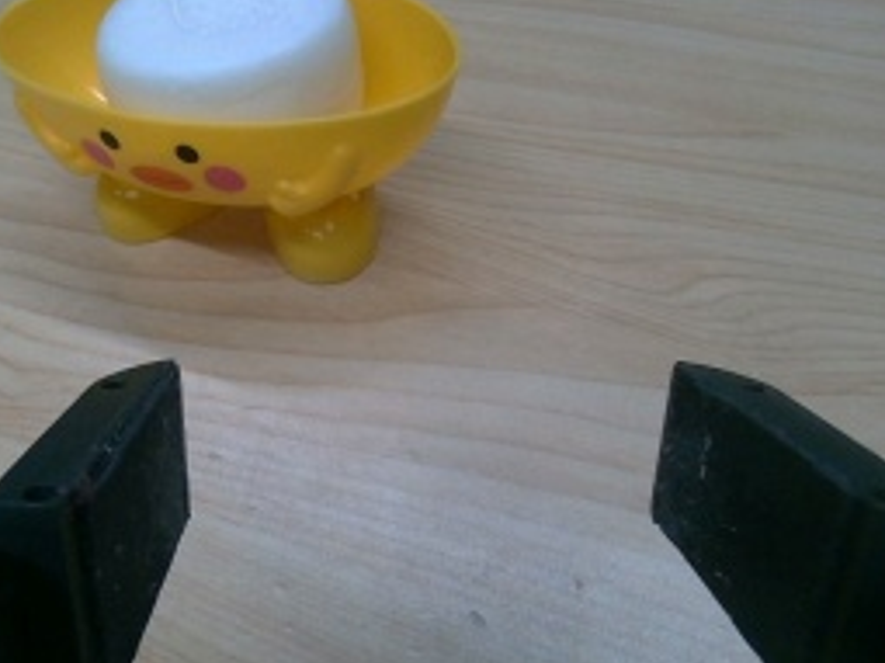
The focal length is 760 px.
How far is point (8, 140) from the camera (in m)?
0.264
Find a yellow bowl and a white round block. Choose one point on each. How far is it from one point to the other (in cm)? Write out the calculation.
Yellow bowl: at (178, 168), depth ≈ 17.8 cm
White round block: at (223, 43), depth ≈ 17.1 cm
Offset in the image plane ≈ 2.9 cm
Depth offset = 17.8 - 17.1 = 0.7 cm
Distance = √(offset in the image plane² + depth offset²) = √(2.9² + 0.7²) = 3.0 cm
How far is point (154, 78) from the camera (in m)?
0.169
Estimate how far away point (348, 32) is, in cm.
18.1
